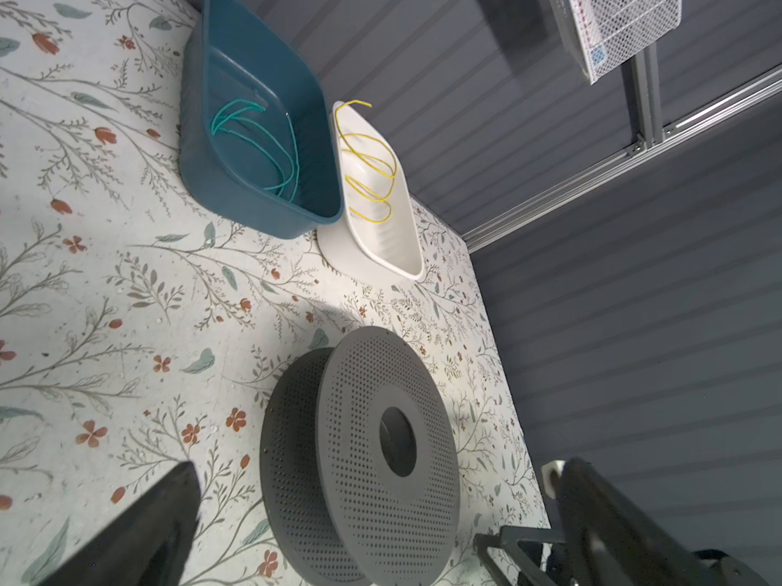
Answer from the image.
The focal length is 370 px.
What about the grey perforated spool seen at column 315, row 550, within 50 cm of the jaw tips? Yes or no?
Yes

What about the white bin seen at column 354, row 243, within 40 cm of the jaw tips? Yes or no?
Yes

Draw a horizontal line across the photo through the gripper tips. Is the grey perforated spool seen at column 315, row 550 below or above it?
Below

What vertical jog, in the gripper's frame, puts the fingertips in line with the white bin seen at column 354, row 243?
Down by 7.0 cm

